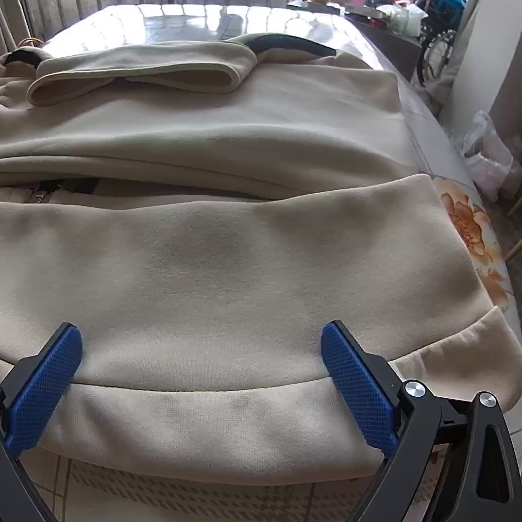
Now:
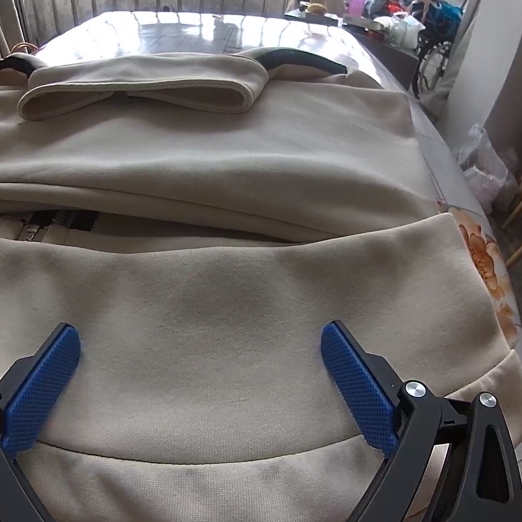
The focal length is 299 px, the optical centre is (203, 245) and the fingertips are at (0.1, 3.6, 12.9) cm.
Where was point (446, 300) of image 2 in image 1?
[421, 251]
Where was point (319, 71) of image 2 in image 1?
[307, 54]
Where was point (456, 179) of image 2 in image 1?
[445, 153]
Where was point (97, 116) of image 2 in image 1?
[99, 99]
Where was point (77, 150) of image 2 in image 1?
[80, 128]
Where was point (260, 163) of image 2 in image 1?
[240, 131]
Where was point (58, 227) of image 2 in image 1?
[63, 192]
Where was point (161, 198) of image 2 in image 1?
[154, 163]
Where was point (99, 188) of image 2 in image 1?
[99, 156]
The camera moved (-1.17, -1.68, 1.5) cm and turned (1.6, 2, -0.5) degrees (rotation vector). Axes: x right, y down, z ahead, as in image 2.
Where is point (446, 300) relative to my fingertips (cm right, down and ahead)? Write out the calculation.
Match in image 1: (421, 251)
Lens distortion: too large to triangulate
Depth ≈ 9.8 cm
Right of the camera ≈ 10.7 cm
Down from the camera ≈ 2.4 cm
From the fingertips = (right, down, depth) − fingertips = (10.7, 2.4, 9.8) − (0.1, 3.6, 12.9) = (10.6, -1.2, -3.1) cm
If I closed now, would that point be between the fingertips? no
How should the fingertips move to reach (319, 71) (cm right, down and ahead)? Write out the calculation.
Match in image 1: (307, 54)
Lens distortion: large, but it mostly cancels out here
With the camera's turn undone = (307, 54) rotated by (-1.6, -2, 0.5) degrees = (295, 68)
Disparity in x = 295 − 319 = -24 px
Pixels from centre = 295 − 203 = 92 px
Depth = (focal length × move right − pixels from centre × move ahead) / disparity = (299 × (-1.17) − 92 × 1.5) / (-24) = (-349.83 − 138) / (-24) = -487.83 / (-24) = 20.3 cm
Right of the camera ≈ 9.6 cm
Down from the camera ≈ -14.4 cm
From the fingertips = (right, down, depth) − fingertips = (9.6, -14.4, 20.3) − (0.1, 3.6, 12.9) = (9.5, -18.0, 7.4) cm
If I closed now, would that point be between the fingertips? no
